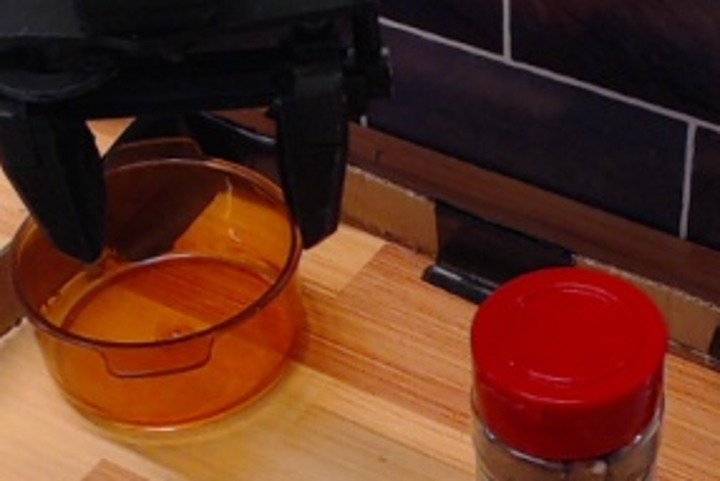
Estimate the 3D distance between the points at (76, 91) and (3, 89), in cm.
1.6
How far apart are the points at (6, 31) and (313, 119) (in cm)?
6.8
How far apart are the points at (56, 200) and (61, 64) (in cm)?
3.1
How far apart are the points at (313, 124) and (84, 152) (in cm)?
6.6
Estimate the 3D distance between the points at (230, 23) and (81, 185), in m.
0.07
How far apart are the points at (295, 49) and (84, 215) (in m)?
0.07
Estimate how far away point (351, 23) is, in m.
0.34
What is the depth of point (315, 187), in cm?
36.1
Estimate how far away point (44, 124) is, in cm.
34.0
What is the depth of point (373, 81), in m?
0.35
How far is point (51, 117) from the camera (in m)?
0.34
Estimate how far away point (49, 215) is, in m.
0.36
